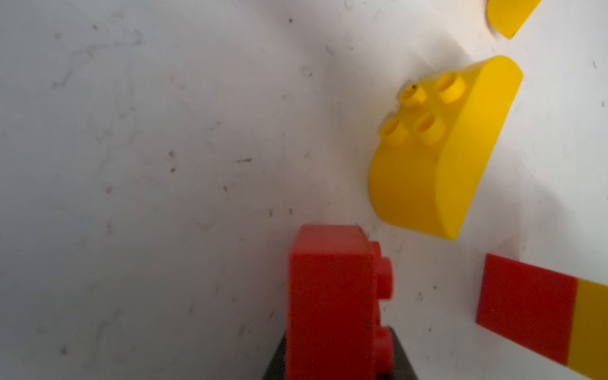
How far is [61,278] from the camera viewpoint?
7.6 cm

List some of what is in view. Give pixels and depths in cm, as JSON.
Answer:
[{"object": "yellow half-round brick", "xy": [439, 153], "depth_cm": 8.4}, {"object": "red lego brick", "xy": [333, 301], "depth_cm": 6.9}]

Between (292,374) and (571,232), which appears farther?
(571,232)

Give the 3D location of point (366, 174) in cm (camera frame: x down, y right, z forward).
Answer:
(-0.6, 2.3, 11.1)

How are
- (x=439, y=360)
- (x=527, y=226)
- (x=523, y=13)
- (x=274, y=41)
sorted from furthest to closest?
(x=527, y=226) > (x=439, y=360) > (x=523, y=13) > (x=274, y=41)

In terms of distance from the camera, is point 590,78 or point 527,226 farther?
point 590,78

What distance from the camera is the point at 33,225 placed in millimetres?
73

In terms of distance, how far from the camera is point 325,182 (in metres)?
0.103

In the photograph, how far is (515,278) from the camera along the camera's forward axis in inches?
5.27

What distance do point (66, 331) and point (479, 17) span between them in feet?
0.586

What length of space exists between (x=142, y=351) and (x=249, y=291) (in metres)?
0.028

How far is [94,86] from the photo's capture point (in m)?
0.075

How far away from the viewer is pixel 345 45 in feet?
0.334

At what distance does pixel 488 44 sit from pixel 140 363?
0.174 metres

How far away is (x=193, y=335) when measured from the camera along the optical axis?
90 millimetres

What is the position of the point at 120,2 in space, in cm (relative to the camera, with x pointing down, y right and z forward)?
(-4.1, -4.3, 7.5)

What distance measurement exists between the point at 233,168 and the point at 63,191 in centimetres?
3.7

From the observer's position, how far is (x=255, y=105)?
0.299ft
